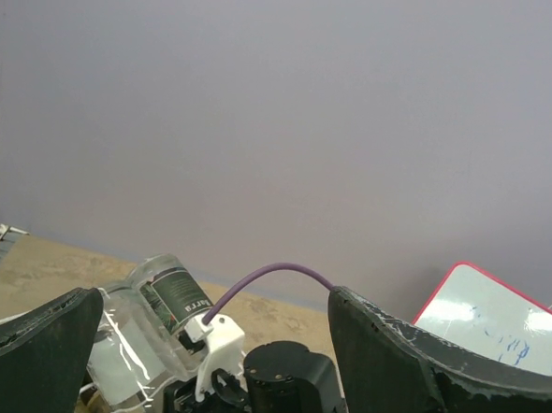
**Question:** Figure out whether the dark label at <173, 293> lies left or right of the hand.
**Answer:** left

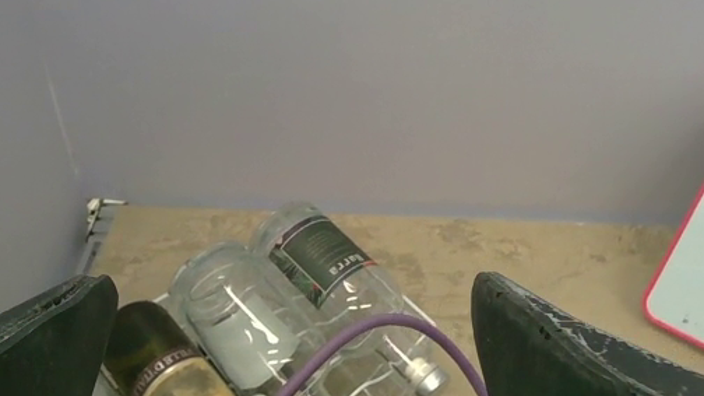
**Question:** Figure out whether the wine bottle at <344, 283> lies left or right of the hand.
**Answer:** right

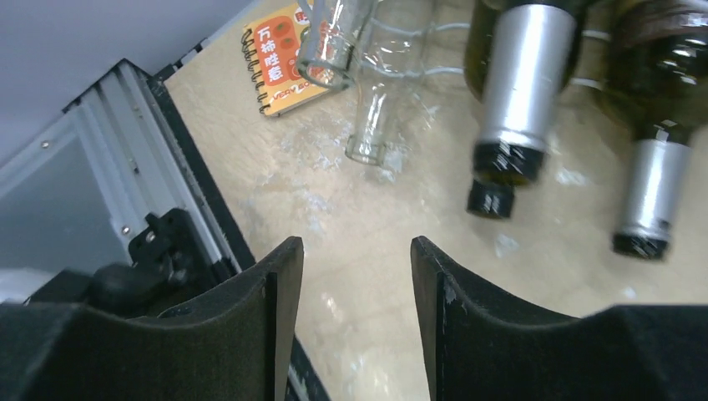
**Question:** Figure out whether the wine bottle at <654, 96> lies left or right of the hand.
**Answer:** right

